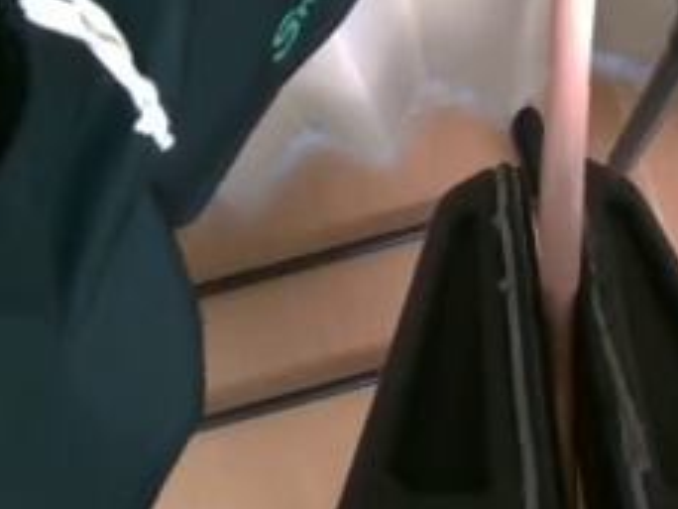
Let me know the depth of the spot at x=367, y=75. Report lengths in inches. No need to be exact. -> 40 in
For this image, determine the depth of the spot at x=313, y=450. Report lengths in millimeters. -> 1225 mm
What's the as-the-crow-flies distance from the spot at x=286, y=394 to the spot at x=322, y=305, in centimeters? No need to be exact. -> 12 cm
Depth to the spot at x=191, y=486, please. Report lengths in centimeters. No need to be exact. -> 123 cm
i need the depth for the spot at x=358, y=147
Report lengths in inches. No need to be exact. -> 51 in
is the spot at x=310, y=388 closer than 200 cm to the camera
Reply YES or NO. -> YES
